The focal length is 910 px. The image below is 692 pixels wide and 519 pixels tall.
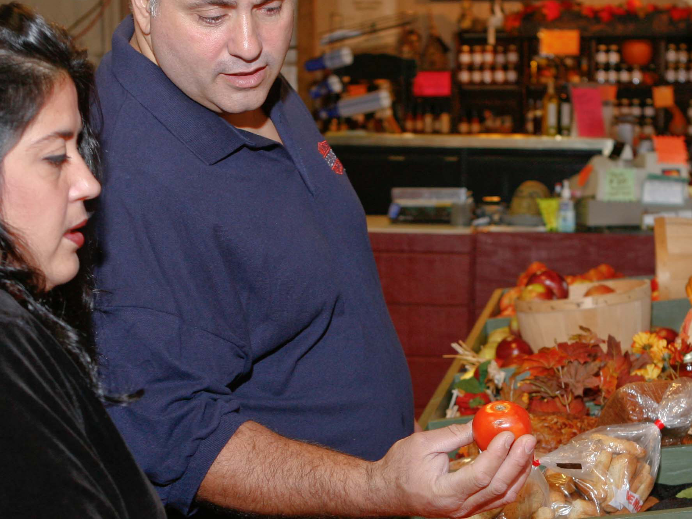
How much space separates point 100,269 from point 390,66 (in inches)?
221

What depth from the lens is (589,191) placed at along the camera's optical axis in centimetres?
491

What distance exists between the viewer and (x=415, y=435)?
3.86 ft

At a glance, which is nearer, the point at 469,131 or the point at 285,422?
the point at 285,422

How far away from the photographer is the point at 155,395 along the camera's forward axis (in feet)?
4.09

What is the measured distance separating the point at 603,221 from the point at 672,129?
3.88 m

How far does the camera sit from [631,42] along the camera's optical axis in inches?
329

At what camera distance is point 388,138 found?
698cm

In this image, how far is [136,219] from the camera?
130cm

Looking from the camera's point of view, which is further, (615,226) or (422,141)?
(422,141)

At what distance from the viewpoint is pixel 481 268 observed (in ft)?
15.4

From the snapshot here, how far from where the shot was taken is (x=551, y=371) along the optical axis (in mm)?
2262

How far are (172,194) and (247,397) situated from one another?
1.11 ft

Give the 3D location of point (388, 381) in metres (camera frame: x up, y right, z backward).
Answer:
(-0.21, 0.07, -1.57)

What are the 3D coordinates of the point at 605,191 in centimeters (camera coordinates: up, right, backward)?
(35, 134, -476)

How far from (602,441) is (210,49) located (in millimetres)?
1056

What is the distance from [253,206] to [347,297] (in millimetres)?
241

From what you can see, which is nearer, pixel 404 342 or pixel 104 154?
pixel 104 154

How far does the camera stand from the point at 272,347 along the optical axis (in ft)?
4.63

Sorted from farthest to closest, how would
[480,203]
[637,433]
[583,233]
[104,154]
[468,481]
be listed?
[480,203], [583,233], [637,433], [104,154], [468,481]

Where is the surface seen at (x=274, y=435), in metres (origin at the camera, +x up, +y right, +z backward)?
(-0.25, -0.10, -1.29)

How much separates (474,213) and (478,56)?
4066mm

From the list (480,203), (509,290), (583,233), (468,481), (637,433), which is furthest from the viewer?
(480,203)
